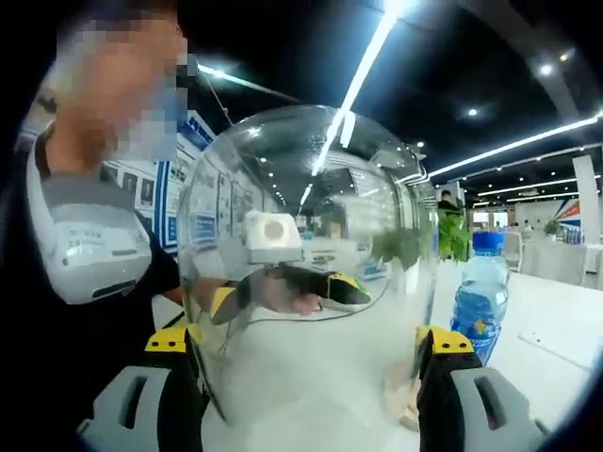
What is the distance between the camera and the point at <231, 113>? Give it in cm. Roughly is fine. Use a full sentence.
The range from the camera to the point at <231, 113> is 272 cm.

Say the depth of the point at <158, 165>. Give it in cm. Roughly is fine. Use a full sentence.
The point at <158, 165> is at a depth of 141 cm.

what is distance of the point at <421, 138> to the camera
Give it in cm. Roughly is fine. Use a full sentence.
Seen from the camera, the point at <421, 138> lies at a depth of 299 cm.

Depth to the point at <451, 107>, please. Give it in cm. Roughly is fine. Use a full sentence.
From the lens, the point at <451, 107> is about 195 cm away.

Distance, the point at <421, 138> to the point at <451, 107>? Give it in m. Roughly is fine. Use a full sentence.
Between the point at <421, 138> and the point at <451, 107>, the distance is 1.04 m.

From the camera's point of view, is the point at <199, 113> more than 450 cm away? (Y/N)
N.

